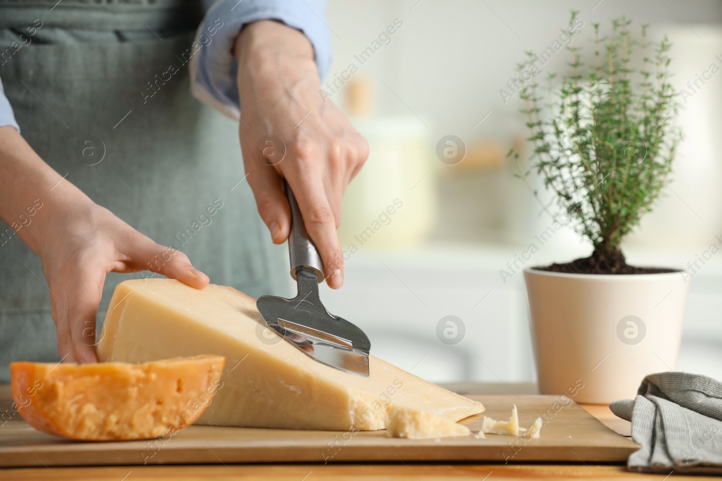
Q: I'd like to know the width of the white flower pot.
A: roughly 105 millimetres
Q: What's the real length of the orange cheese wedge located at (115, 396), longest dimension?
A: roughly 115 millimetres
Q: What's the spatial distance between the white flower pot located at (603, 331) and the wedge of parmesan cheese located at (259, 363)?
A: roughly 242 millimetres
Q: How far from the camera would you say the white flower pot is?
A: roughly 685 millimetres
